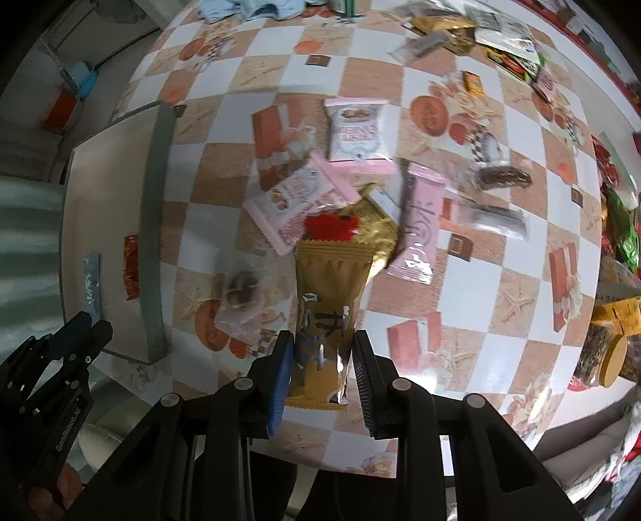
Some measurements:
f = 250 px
pixel column 160, row 367 range from camera	24.6cm
pixel column 298, row 174 camera depth	21.1cm
pixel column 498, row 333 z-depth	20.4cm
distance from camera to pixel column 331, row 103	20.5cm
depth reading for pixel column 264, row 86	21.6cm
